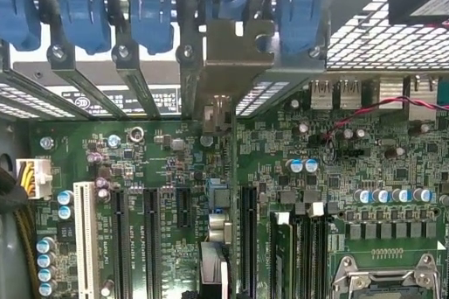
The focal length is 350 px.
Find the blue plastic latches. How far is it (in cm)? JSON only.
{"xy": [88, 18], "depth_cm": 9.2}
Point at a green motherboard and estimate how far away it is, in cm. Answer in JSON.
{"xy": [158, 166], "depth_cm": 21.9}
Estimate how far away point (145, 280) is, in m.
0.22
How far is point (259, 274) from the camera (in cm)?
22.6
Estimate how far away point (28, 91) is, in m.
0.14
